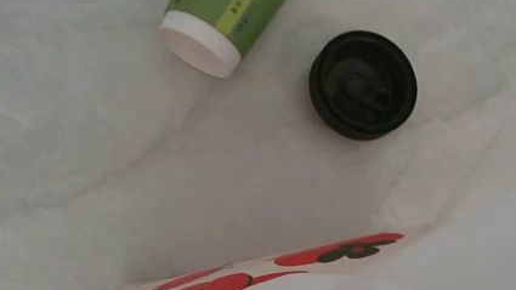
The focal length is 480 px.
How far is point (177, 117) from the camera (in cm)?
37.6
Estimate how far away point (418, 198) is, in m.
0.424
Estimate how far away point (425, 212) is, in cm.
42.4
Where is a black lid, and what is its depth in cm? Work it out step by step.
Location: (362, 75)
Edge pixels: (325, 47), (401, 123)
Span in the image = √((401 - 325)² + (123 - 47)²) = 107 px
True span ≈ 8.8 cm
Distance from the camera = focal length × true span / span in the image = 480 × 8.8 / 107 = 39.5 cm
